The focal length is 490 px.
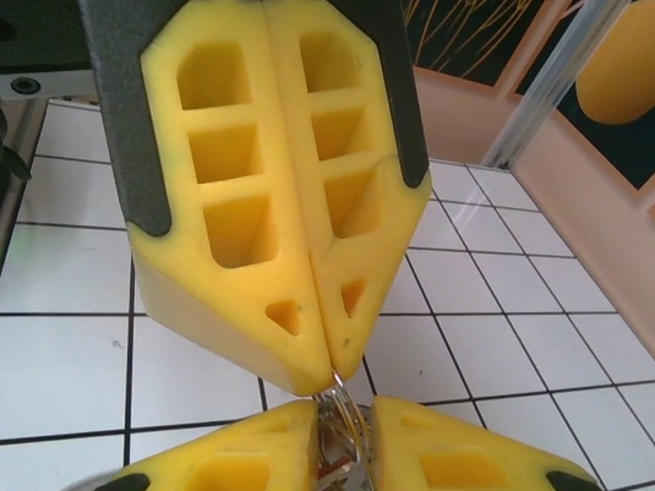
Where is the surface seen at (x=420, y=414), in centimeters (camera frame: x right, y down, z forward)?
(1.6, 2.9, 8.1)

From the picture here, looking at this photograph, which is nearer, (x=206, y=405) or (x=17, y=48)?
(x=17, y=48)

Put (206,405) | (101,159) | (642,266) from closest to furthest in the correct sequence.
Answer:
(206,405), (101,159), (642,266)

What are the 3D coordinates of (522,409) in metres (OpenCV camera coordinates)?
(0.189, 0.159, 0.465)

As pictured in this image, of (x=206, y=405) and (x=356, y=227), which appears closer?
(x=356, y=227)

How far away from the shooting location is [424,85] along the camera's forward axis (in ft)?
2.473

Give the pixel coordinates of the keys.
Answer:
[329, 470]

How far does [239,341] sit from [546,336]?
554mm

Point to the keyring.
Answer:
(356, 434)

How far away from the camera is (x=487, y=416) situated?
444 millimetres

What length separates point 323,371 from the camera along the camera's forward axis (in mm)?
77

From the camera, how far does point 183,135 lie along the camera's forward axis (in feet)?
0.232

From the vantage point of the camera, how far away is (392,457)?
0.068m

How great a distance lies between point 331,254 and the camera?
7.9 cm

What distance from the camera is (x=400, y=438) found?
7.2 cm

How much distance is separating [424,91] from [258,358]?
29.45 inches

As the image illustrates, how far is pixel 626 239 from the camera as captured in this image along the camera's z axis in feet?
2.212

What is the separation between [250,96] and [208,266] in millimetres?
27

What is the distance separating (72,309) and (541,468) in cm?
39.9
